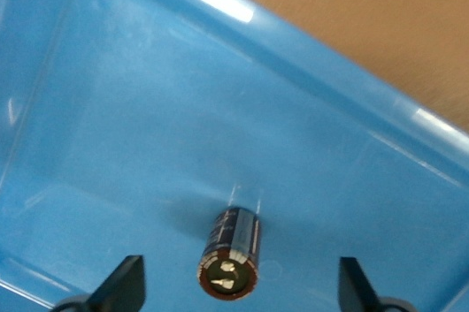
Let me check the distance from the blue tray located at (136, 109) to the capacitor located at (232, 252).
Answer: Best guess: 3.8 in.
